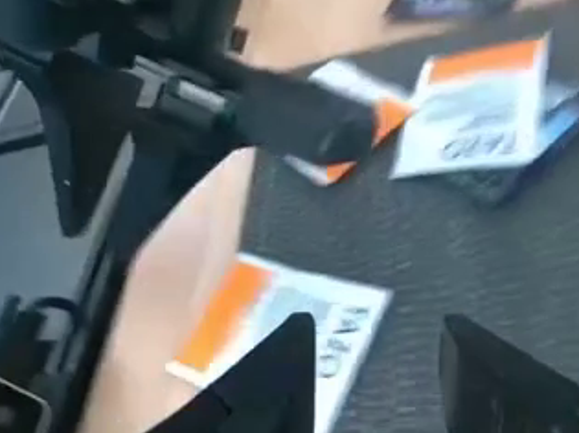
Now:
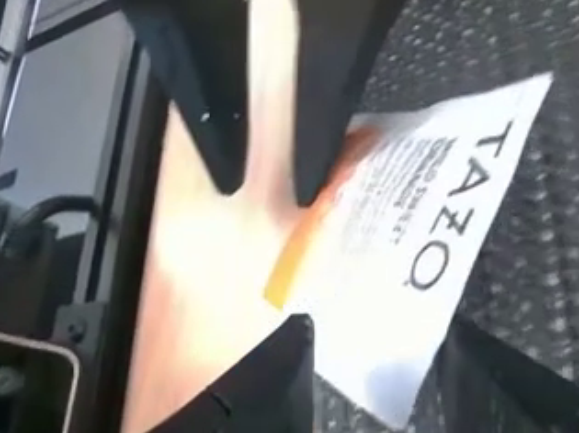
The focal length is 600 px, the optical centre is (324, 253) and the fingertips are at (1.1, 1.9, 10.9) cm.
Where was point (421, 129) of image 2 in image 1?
[305, 286]
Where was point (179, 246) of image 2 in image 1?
[131, 342]
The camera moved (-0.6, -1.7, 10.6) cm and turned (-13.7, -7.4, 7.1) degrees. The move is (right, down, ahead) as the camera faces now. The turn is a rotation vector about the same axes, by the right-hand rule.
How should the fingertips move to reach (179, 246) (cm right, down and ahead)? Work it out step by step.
Match in image 1: (131, 342)
Lens distortion: small
Without the rotation = (131, 342) rotated by (13.7, 7.4, -7.1) degrees = (218, 215)
Parallax in x = 218 - 179 = 39 px
Pixels from centre = 218 - 324 = -106 px
Depth = (focal length * move right - pixels from centre * move ahead) / parallax = (600 * (-0.6) - (-106) * 10.6) / 39 = (-360 - (-1123.6)) / 39 = 763.6 / 39 = 19.6 cm
Right of the camera = (x - centre x) * depth / focal length = (179 - 324) * 19.6 / 600 = -4.7 cm
Down from the camera = (y - centre y) * depth / focal length = (246 - 253) * 19.6 / 600 = -0.2 cm
Offset = (right, down, depth) - fingertips = (-4.7, -0.2, 19.6) - (1.1, 1.9, 10.9) = (-5.8, -2.1, 8.7) cm
Would closing now pinch that exact spot? no
